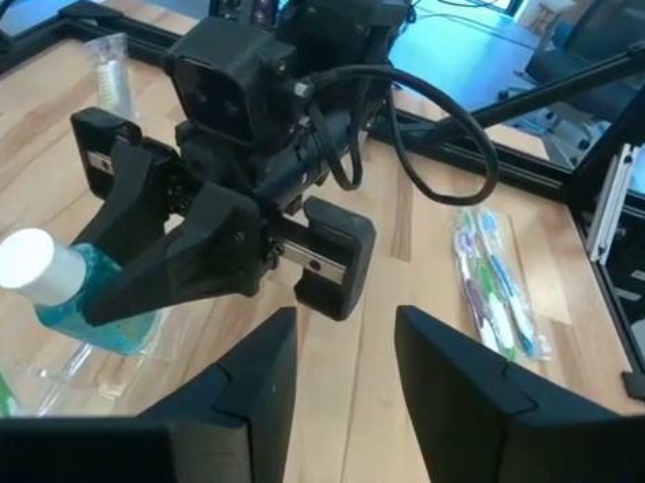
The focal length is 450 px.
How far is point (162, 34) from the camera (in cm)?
61.5
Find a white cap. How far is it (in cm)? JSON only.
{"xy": [39, 268], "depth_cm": 16.0}
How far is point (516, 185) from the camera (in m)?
0.610
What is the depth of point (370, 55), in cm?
23.9
